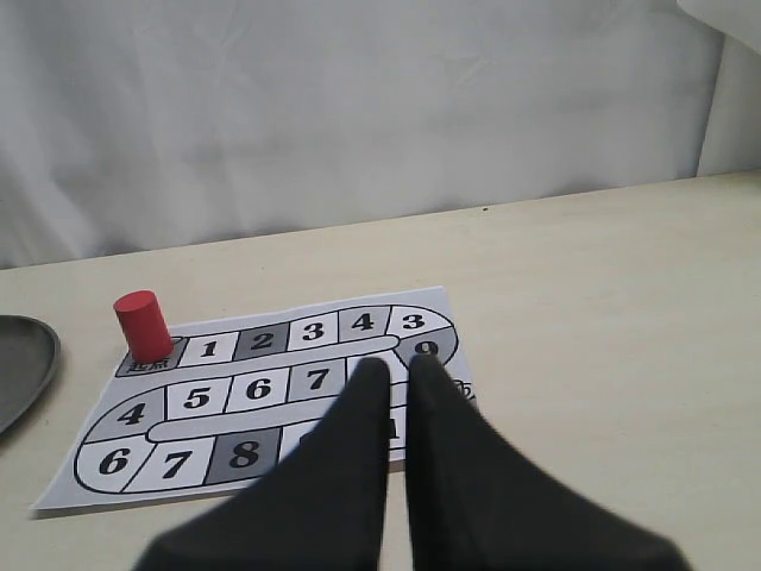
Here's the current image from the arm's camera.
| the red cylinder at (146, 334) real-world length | 6 centimetres |
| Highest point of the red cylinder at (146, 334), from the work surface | 5 centimetres |
